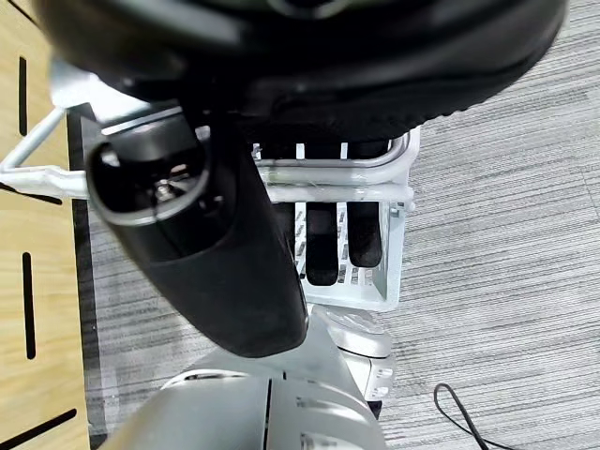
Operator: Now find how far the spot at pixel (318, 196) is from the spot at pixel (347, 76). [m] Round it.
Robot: Somewhere around 0.06 m.
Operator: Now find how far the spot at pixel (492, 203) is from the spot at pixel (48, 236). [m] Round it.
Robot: Somewhere around 0.92 m.
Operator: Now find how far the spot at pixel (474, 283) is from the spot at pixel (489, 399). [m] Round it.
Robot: Somewhere around 0.22 m.
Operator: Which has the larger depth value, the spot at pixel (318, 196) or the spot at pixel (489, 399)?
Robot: The spot at pixel (489, 399) is further away.
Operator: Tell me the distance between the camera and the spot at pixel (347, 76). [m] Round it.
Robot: 0.05 m.
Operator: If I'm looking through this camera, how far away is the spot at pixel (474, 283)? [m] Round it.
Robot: Somewhere near 0.58 m.
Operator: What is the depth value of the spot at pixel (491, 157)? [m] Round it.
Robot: Around 0.61 m.
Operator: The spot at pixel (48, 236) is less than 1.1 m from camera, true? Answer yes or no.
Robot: Yes.
